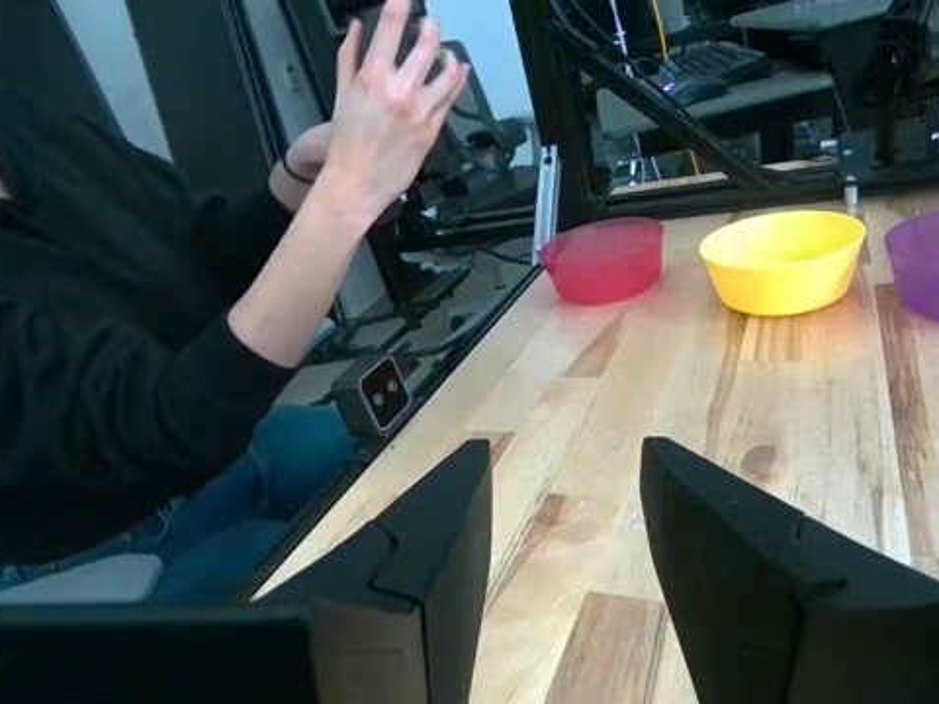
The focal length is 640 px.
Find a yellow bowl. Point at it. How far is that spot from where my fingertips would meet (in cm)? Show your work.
Where the fingertips would meet: at (577, 465), depth ≈ 10.9 cm
Yellow bowl: at (761, 270), depth ≈ 45.4 cm
Forward = object depth − fingertip depth = 45.4 − 10.9 = 34.5 cm
Right of the fingertips ≈ 16.6 cm
Down from the fingertips ≈ -8.0 cm
Total distance = √(forward² + right² + down²) = √(34.5² + 16.6² + (-8.0)²) = 39.1 cm
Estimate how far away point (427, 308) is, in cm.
346.0
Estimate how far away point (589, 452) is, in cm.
39.0
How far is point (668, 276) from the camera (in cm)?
60.4
